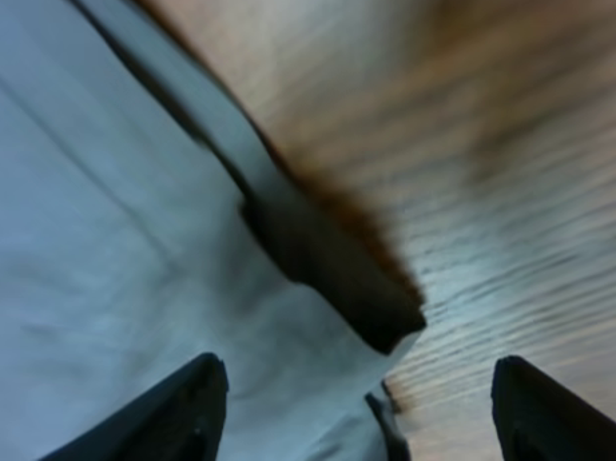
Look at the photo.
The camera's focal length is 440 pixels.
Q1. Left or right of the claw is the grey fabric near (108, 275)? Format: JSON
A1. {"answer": "left"}

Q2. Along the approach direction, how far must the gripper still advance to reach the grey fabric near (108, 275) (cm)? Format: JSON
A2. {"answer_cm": 6.9}

